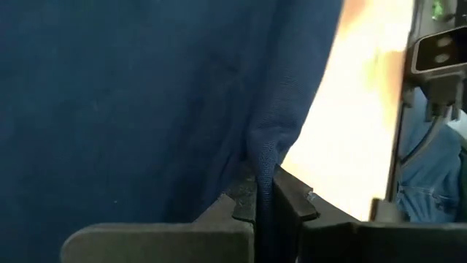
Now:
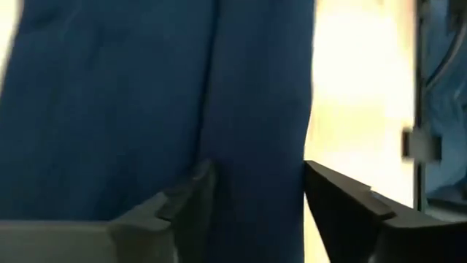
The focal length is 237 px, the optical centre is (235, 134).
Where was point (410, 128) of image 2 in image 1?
[380, 199]
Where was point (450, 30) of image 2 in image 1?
[427, 122]
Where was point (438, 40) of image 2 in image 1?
[417, 126]
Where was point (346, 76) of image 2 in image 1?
[329, 128]
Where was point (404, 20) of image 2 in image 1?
[390, 99]
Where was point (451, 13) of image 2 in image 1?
[429, 105]
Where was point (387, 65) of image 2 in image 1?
[369, 132]
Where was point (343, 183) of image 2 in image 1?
on the gripper
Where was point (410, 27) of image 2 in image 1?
[394, 107]
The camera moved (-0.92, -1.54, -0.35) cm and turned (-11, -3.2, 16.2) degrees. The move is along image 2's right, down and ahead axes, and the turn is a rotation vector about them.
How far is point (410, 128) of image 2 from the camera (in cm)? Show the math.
Match in image 1: (380, 199)
Lens distortion: small
Without the rotation = (380, 199) rotated by (11, 3.2, -16.2) degrees = (402, 109)
Parallax in y = 109 - 128 = -19 px
Pixels from centre = 109 - 134 = -25 px
Depth = (focal length * move down - pixels from centre * move ahead) / parallax = (237 * (-1.54) - (-25) * (-0.35)) / (-19) = (-364.98 - 8.75) / (-19) = -373.73 / (-19) = 19.7 cm
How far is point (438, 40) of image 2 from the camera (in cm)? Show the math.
Match in image 1: (417, 126)
Lens distortion: small
Without the rotation = (417, 126) rotated by (11, 3.2, -16.2) degrees = (431, 20)
Parallax in y = 20 - 40 = -20 px
Pixels from centre = 20 - 134 = -114 px
Depth = (focal length * move down - pixels from centre * move ahead) / parallax = (237 * (-1.54) - (-114) * (-0.35)) / (-20) = (-364.98 - 39.9) / (-20) = -404.88 / (-20) = 20.2 cm
